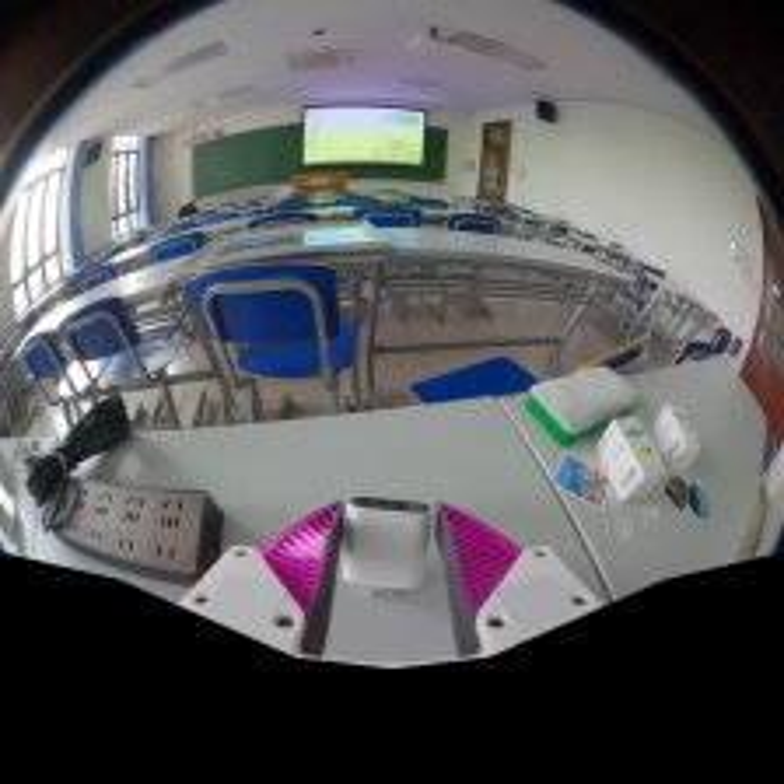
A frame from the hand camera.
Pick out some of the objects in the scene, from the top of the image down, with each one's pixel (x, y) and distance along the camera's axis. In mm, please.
- green chalkboard: [271, 155]; 4400 mm
- wooden door: [495, 155]; 4622 mm
- blue chair: [376, 215]; 1474 mm
- blue chair: [187, 243]; 1289 mm
- blue chair: [267, 320]; 668 mm
- blue chair: [495, 376]; 928 mm
- small white box: [628, 456]; 212 mm

